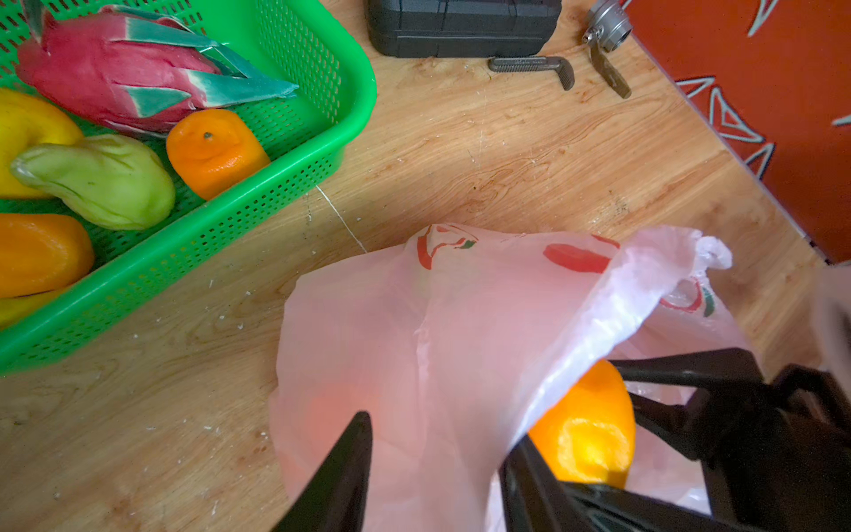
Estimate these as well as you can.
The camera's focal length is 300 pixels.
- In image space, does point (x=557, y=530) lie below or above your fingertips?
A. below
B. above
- A.
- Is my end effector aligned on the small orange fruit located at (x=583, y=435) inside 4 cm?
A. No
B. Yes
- A.
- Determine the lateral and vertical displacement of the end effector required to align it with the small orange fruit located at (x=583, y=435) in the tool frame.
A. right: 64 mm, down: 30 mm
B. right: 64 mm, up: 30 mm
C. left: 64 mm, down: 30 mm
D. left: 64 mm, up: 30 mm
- A.
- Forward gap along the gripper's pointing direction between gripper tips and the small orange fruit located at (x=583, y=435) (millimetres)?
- 17 mm
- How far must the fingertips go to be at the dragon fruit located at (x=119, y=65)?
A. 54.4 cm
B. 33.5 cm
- B.
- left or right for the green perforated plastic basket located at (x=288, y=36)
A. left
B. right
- A.
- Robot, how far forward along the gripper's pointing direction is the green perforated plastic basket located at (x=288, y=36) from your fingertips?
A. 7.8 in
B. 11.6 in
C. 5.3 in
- B.
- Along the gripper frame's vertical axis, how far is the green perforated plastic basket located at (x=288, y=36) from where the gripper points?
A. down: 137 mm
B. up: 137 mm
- B.
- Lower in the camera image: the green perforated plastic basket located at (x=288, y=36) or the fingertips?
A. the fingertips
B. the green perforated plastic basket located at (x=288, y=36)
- A.
